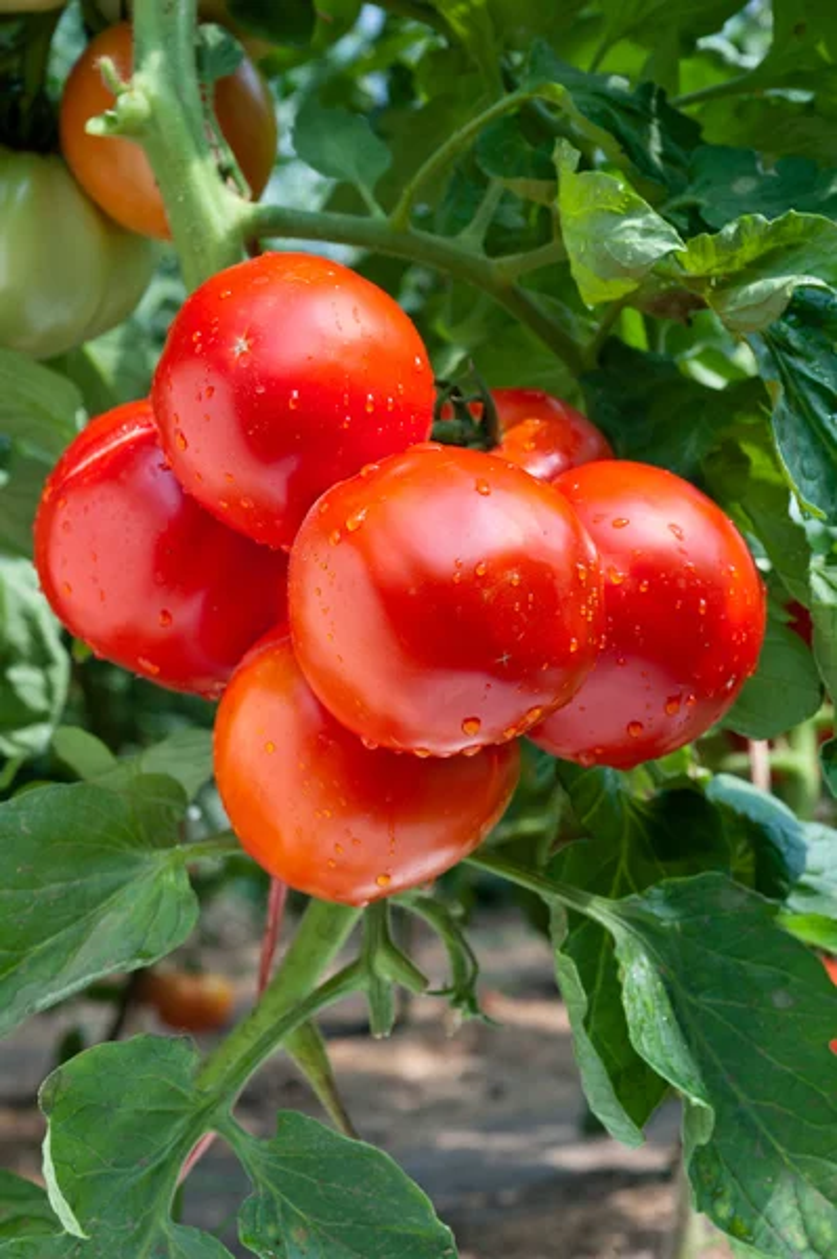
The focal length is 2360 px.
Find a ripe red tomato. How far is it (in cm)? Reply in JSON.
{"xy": [445, 601], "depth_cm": 54.0}
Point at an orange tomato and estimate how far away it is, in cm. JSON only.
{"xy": [129, 160], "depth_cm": 72.3}
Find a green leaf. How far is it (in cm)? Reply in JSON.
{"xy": [588, 943], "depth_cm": 65.0}
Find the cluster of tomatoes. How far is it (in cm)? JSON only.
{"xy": [382, 582], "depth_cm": 54.1}
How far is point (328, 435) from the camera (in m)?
0.57
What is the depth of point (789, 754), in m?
0.97
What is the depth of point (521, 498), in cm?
54.8
